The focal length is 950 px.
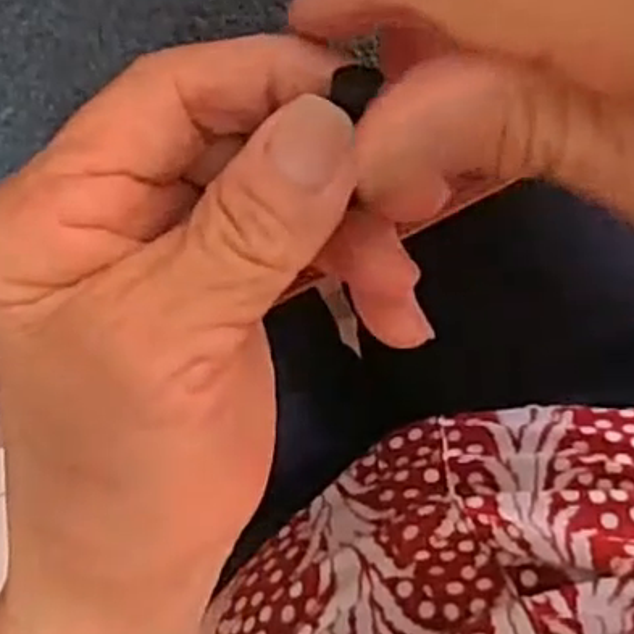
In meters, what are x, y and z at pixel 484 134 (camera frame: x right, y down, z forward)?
(0.027, -0.029, 0.149)

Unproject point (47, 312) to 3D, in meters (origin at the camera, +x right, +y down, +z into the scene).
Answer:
(-0.047, -0.001, 0.166)

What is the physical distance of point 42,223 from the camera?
16.3 centimetres

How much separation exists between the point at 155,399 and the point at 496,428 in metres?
0.199

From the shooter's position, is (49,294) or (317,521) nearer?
(49,294)

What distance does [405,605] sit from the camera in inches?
12.00

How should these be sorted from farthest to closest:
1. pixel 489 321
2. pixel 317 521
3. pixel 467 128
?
pixel 489 321 > pixel 317 521 > pixel 467 128

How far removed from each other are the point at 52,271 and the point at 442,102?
0.073 meters

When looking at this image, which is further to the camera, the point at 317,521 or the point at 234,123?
the point at 317,521

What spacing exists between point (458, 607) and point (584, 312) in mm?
142

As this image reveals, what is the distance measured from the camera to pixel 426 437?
1.148ft

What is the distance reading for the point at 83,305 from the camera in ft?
0.541

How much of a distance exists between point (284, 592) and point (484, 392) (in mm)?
159

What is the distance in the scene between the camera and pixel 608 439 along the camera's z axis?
32.6cm

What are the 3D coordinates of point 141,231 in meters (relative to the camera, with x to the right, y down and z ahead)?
(-0.033, -0.016, 0.176)

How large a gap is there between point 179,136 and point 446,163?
51mm

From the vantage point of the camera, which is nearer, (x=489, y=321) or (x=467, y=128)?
(x=467, y=128)

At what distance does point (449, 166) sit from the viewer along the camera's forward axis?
0.503 ft

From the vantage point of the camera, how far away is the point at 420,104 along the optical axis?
148 mm

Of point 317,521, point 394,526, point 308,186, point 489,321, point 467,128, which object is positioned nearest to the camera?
point 467,128

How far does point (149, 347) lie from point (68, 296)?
0.017 meters

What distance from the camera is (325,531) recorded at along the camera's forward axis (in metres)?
0.338

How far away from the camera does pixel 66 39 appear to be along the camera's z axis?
0.238 m
